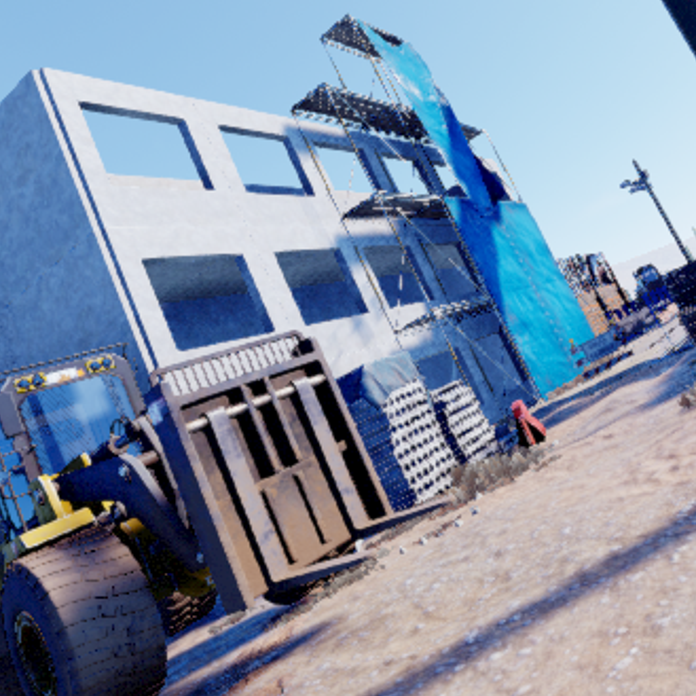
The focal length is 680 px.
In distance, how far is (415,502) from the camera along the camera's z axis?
11.7 meters

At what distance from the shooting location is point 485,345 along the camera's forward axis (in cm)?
3360

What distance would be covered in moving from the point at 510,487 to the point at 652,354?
11005 millimetres

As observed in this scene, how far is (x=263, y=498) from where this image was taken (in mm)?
7131

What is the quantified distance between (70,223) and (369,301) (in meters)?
8.45

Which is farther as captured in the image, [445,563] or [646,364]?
[646,364]

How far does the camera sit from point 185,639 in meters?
11.9

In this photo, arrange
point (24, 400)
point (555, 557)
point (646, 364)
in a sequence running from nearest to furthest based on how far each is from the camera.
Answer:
point (555, 557), point (24, 400), point (646, 364)

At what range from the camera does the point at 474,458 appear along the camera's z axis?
1344cm

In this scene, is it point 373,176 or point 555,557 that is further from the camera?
point 373,176

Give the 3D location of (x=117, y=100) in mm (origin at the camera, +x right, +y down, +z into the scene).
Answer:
(-5377, -5985, 16775)

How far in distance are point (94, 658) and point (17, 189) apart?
12.2 m

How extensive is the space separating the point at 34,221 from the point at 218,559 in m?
12.1

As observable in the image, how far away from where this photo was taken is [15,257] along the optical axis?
659 inches

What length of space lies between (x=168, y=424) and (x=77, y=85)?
1235 cm

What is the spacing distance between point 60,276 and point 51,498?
798 centimetres

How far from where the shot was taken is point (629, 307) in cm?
4050

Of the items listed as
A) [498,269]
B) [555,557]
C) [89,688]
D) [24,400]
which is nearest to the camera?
[555,557]

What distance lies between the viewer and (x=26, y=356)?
17.0 meters

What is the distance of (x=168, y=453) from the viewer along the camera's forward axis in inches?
269

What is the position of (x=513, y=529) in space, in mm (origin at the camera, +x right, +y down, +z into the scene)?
(1783, 1896, 7284)

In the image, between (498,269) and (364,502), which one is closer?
(364,502)

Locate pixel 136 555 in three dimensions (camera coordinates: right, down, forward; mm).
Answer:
(-2253, 2239, 8564)
